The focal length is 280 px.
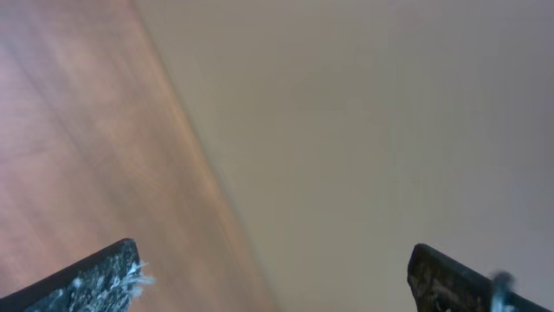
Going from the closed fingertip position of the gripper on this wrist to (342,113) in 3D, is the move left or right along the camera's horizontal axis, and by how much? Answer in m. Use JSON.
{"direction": "right", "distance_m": 0.118}

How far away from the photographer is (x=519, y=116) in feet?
1.386

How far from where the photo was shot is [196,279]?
1.766 feet

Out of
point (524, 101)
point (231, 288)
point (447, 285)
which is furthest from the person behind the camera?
point (231, 288)

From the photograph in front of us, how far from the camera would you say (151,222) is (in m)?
0.484

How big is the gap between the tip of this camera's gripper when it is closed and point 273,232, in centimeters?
59.0

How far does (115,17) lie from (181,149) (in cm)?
27.3

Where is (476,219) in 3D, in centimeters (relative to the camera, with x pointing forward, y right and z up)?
(50.3, 36.1, -11.4)

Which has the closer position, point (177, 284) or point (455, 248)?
point (177, 284)

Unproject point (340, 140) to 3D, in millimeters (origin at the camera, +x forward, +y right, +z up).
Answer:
(529, 119, 30)

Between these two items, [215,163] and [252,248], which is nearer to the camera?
[215,163]

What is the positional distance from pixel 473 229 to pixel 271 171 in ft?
1.310

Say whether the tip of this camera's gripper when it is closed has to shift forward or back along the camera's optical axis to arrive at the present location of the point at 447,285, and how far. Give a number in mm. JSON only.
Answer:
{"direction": "back", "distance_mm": 20}

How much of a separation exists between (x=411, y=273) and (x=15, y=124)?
1.494 ft

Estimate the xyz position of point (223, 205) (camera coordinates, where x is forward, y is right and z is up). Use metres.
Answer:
(0.666, -0.127, -0.116)

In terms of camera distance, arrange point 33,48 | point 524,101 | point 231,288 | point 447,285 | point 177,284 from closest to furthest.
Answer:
point 447,285, point 33,48, point 524,101, point 177,284, point 231,288

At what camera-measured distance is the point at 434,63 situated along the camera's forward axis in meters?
0.432

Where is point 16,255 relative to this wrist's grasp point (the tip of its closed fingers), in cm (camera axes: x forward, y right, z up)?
(22.2, -29.7, -7.9)

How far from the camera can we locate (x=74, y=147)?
399 millimetres

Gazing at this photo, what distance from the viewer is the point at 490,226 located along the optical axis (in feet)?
1.637

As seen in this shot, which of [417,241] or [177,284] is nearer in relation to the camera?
[177,284]

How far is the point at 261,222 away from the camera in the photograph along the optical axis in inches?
26.20

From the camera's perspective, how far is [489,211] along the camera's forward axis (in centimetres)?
48.9

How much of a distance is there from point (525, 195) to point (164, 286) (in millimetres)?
625

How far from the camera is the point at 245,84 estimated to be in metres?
0.547

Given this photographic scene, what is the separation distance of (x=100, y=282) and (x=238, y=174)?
560 millimetres

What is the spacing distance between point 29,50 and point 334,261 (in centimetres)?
66.0
